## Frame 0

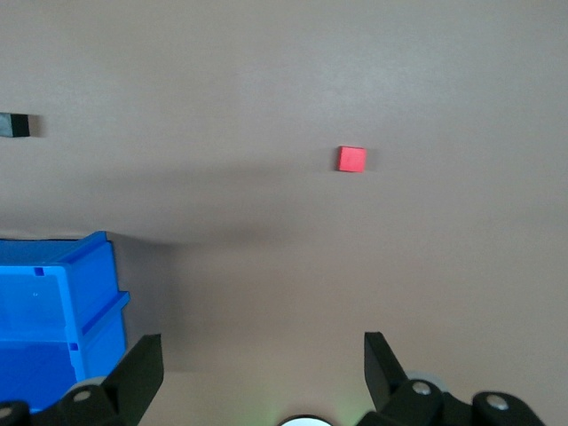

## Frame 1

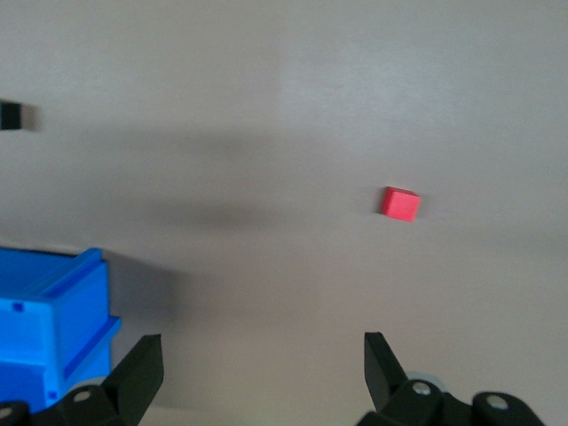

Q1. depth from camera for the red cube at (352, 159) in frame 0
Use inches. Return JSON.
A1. {"result_in": 20.3}

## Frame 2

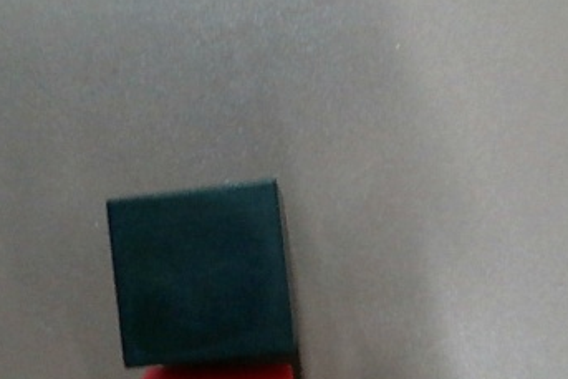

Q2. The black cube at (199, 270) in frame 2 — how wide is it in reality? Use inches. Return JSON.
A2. {"result_in": 1.3}

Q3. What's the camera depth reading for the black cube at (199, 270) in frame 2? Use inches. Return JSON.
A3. {"result_in": 4.9}

